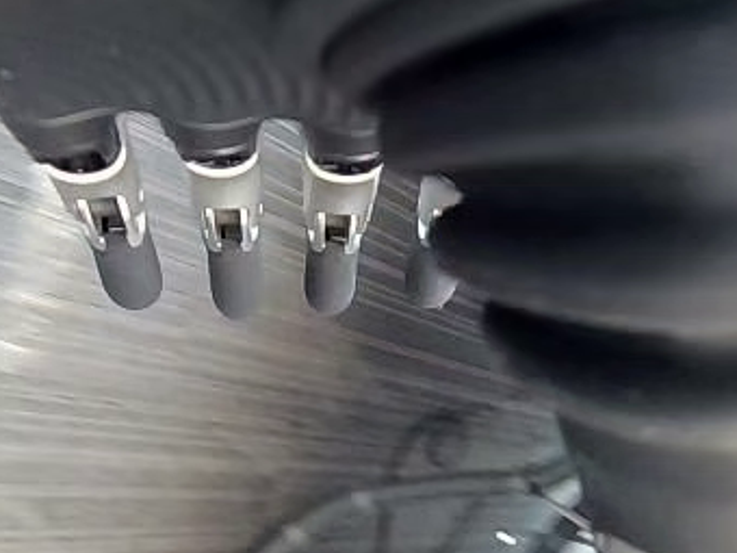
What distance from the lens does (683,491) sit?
114 mm

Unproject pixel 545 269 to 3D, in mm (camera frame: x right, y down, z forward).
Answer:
(20, -1, 74)

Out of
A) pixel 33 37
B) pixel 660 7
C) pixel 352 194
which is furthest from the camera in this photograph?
pixel 352 194

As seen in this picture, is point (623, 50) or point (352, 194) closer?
point (623, 50)

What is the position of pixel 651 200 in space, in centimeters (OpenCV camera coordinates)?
(2.9, -0.7, 6.8)

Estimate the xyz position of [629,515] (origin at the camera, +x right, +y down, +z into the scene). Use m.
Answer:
(0.053, 0.048, 0.127)

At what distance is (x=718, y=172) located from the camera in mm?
65

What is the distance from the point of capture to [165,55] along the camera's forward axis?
0.259ft

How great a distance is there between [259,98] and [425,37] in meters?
0.03

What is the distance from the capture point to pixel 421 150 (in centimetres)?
7.4

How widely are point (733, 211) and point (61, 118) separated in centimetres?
8.5

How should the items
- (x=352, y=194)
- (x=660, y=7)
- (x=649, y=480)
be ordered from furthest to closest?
(x=352, y=194), (x=649, y=480), (x=660, y=7)

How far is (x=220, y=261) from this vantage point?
0.618 ft

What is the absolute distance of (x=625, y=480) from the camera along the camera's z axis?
120 millimetres

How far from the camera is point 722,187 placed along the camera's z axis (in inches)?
2.56

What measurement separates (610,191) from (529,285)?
0.043 feet

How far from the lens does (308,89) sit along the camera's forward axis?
0.09 metres

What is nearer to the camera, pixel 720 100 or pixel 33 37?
pixel 720 100

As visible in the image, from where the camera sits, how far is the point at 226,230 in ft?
0.60

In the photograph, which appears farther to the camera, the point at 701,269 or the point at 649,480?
the point at 649,480

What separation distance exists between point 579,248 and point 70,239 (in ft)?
2.22

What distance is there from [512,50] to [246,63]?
31 mm

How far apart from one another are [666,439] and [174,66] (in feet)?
0.27
